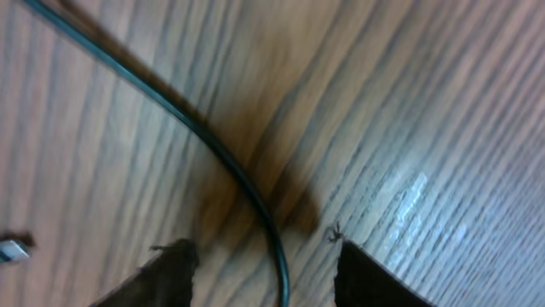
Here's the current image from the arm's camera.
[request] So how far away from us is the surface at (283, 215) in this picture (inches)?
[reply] Looks like 4.2 in.
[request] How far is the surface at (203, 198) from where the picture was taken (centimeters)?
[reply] It's roughly 10.6 cm from the lens.
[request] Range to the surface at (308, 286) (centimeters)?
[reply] About 11.6 cm from the camera.
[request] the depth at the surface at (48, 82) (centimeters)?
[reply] Roughly 9.6 cm from the viewpoint.
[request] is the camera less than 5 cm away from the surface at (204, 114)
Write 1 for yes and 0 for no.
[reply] 0
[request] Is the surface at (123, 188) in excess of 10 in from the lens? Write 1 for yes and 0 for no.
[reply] 0
